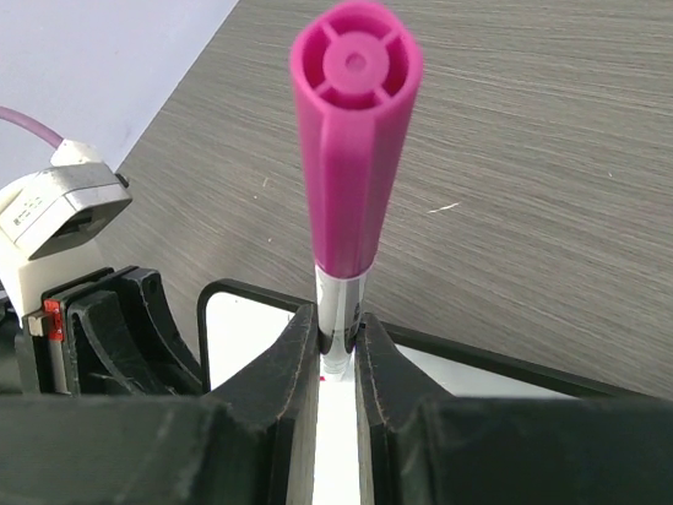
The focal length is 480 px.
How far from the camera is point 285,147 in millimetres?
475

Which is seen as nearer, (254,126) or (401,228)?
(401,228)

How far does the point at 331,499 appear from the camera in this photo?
0.209 metres

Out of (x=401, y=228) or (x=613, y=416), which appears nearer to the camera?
(x=613, y=416)

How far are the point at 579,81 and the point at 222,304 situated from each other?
0.997ft

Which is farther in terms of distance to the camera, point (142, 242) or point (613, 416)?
point (142, 242)

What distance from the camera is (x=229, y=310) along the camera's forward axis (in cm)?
22.6

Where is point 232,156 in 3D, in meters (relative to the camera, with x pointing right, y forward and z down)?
(-0.110, 0.509, -0.101)

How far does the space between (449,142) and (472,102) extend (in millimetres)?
40

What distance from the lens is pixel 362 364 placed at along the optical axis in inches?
3.97

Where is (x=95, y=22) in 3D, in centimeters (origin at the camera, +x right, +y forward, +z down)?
(-28.6, 57.6, -27.3)

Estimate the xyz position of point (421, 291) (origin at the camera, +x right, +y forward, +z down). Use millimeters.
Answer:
(61, 343, 28)

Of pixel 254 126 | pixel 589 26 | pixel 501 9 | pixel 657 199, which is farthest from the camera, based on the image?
pixel 254 126

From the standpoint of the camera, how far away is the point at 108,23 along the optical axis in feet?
1.920

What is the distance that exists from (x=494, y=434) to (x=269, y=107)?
515 mm

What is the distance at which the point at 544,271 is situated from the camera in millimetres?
307

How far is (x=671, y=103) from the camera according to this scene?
313 millimetres

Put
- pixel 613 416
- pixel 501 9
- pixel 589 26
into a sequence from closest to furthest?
pixel 613 416 < pixel 589 26 < pixel 501 9

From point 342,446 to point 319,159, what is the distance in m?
0.164

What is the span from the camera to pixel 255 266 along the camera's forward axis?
428mm

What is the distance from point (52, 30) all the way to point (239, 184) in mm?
296

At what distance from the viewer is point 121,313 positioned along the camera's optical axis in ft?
0.843

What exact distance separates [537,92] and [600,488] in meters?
0.386
